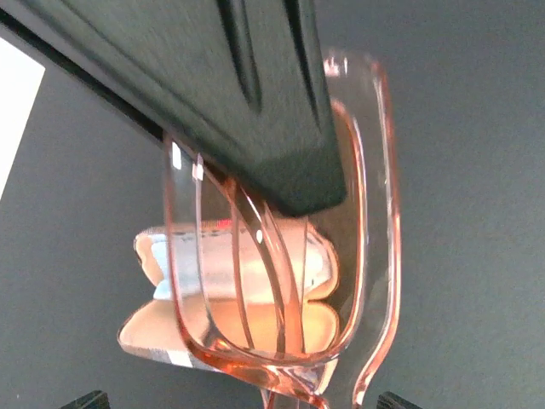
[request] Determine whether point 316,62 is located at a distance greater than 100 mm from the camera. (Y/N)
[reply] N
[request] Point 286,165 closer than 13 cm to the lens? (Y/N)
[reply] Y
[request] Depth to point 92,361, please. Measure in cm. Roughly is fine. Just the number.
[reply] 32
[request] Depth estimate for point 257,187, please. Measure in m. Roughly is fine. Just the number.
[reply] 0.07
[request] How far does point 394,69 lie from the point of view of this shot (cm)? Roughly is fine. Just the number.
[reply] 29
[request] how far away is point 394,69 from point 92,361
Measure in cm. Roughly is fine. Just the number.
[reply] 35
